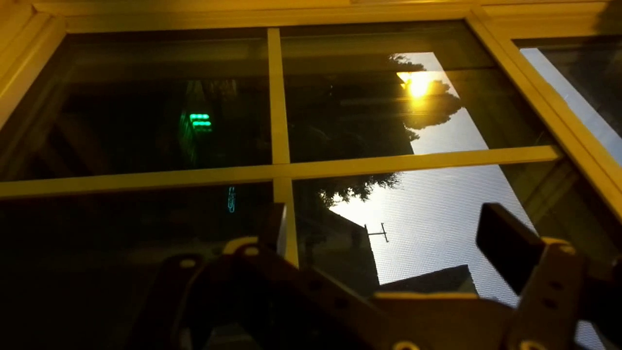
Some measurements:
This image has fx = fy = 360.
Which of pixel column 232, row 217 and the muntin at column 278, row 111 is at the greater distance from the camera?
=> the muntin at column 278, row 111
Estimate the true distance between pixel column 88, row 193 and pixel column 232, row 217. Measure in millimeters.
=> 124 millimeters
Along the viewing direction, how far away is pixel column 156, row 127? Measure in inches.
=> 14.1 inches
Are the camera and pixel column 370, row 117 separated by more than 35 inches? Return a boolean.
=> false
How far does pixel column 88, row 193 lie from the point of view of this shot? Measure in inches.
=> 11.8 inches
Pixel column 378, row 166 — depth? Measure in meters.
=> 0.327 meters
